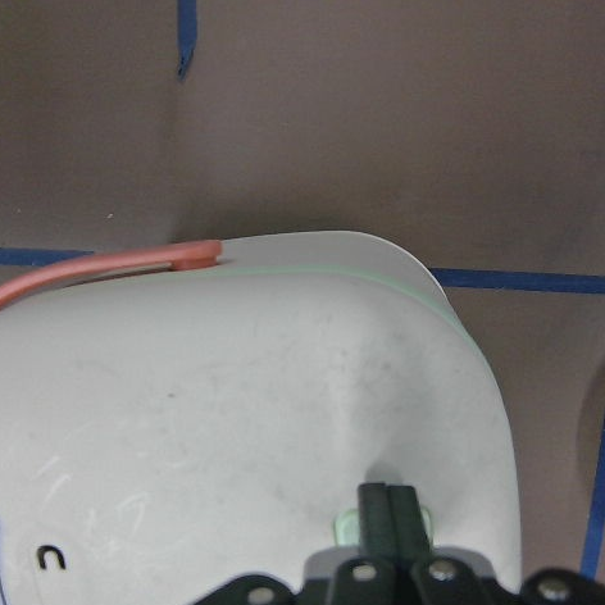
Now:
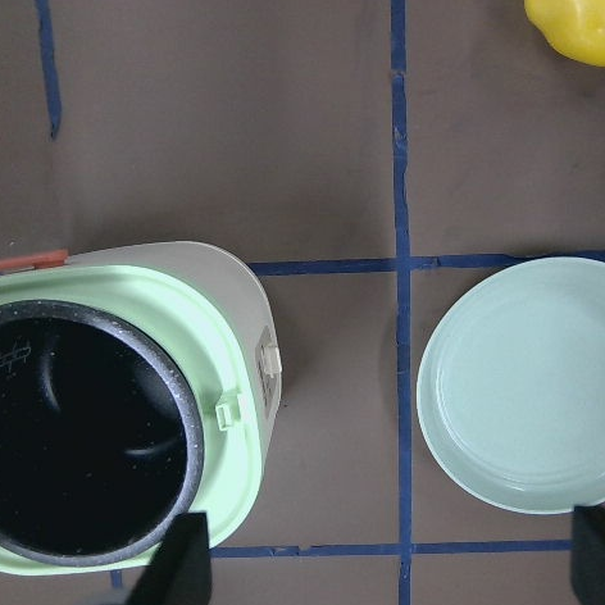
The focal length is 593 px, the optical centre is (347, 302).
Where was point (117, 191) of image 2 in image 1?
[258, 156]
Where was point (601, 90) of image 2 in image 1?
out of view
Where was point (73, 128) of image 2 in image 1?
[209, 65]
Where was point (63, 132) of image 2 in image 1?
[195, 69]
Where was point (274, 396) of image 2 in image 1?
hidden
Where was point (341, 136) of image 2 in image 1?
[579, 103]
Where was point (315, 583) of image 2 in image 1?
out of view
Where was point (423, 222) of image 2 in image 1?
out of view
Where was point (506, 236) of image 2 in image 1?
out of view
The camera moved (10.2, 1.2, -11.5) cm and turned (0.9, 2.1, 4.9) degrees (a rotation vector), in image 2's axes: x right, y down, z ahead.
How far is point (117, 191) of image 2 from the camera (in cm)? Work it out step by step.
Same point in image 1: (258, 156)
Lens distortion: small
Corrected for the turn = (258, 156) rotated by (-0.9, -2.1, -4.9) degrees = (224, 174)
Disparity in x = 224 - 117 = 107 px
Pixels from centre = 224 - 347 = -123 px
Depth = (focal length × move right - pixels from centre × move ahead) / disparity = (593 × 10.2 - (-123) × (-11.5)) / 107 = (6048.6 - 1414.5) / 107 = 4634.1 / 107 = 43.3 cm
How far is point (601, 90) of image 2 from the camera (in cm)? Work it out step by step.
Same point in image 1: out of view, so can't triangulate
Depth ≈ 41.3 cm
